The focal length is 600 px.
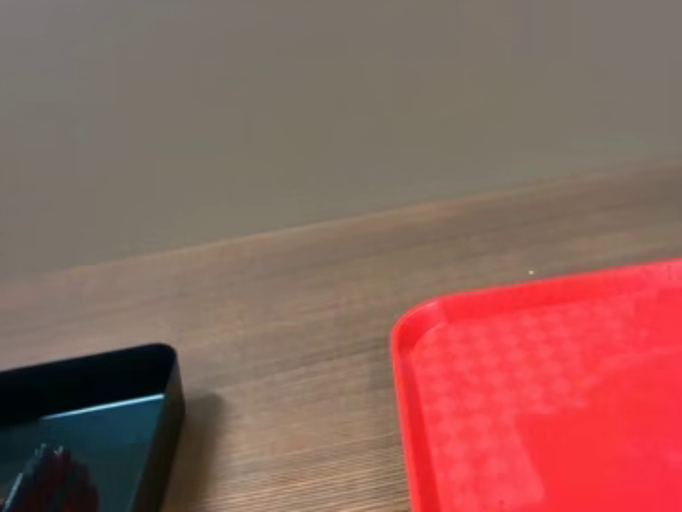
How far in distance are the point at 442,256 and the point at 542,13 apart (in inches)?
9.78

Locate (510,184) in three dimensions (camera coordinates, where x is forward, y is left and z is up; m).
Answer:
(0.616, -0.177, 0.074)

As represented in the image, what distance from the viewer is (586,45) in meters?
0.562

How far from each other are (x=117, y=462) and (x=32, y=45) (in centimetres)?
36.9

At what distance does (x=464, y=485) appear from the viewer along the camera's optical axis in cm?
29.7

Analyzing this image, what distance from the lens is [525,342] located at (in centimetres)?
38.6

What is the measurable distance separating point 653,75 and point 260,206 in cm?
41.5

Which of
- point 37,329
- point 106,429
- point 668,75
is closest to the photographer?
point 106,429

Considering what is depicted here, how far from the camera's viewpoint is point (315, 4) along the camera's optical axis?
532 mm

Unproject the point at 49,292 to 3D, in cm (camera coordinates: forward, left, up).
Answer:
(58.6, 27.1, -3.4)

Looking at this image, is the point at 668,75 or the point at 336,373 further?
the point at 668,75

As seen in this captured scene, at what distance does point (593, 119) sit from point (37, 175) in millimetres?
542

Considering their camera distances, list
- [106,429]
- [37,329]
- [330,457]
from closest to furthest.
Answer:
[330,457] < [106,429] < [37,329]

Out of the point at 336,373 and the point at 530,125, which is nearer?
the point at 336,373

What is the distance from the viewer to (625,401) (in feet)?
1.061

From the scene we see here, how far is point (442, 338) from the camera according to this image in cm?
40.5

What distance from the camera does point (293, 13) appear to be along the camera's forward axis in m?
0.535

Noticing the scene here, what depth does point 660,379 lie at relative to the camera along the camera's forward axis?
33.4 centimetres

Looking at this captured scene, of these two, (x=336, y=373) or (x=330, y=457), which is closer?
(x=330, y=457)

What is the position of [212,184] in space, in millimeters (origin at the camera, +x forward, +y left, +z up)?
(600, 123, 69)

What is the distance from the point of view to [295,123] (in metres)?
0.578

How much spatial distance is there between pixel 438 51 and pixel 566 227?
20.0 centimetres

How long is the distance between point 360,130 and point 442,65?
9.8 centimetres
